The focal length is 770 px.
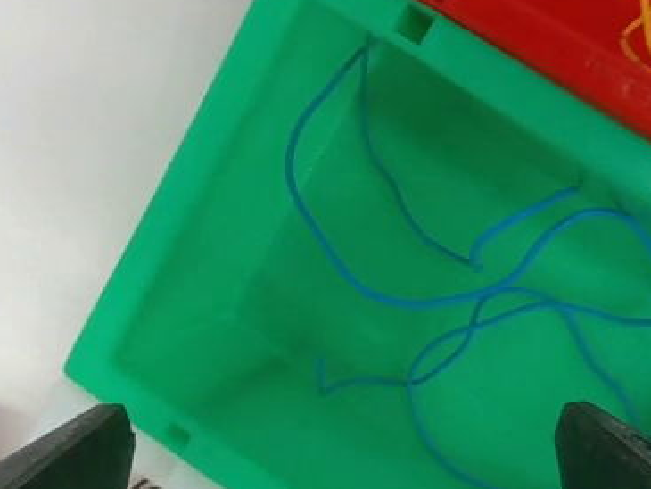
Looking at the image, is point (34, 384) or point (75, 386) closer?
point (75, 386)

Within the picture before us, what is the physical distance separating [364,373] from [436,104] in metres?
0.09

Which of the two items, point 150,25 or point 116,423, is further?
point 150,25

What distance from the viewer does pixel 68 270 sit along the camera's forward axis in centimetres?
28.3

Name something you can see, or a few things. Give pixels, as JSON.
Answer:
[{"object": "blue strand", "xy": [478, 307]}]

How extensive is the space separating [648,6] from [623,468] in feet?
0.51

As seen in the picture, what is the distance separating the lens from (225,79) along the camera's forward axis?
0.590 feet

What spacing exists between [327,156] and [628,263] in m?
0.10

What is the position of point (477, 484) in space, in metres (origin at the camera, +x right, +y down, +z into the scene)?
(0.048, 0.076, 0.238)

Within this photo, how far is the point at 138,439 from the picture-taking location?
7.57 inches

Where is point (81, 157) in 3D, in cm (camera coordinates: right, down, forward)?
(-8.6, -3.0, 27.9)

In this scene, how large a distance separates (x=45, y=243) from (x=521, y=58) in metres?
0.19

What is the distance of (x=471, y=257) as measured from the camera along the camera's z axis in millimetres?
243

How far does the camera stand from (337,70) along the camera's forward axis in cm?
20.3

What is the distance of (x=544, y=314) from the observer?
237 millimetres

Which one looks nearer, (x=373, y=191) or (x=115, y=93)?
(x=373, y=191)

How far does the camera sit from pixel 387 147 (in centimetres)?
24.6

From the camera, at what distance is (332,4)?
0.17 m
